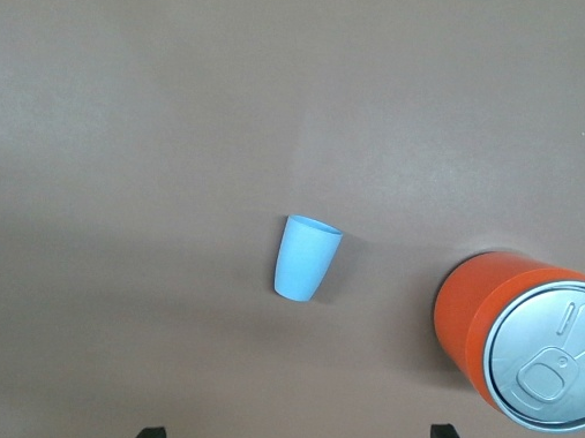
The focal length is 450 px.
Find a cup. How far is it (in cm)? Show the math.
Pixel: (306, 257)
Opposite edges: (278, 251), (328, 269)
Size in the image = sqrt((328 - 278)^2 + (269 - 251)^2) = 53 px
Actual size ≈ 7.2 cm
Depth = focal length * actual size / size in the image = 450 * 7.2 / 53 = 61.1 cm
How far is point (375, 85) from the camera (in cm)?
61.6
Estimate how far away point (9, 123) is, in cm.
63.7
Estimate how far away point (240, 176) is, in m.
0.640
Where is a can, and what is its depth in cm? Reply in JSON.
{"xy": [541, 338], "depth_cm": 45.8}
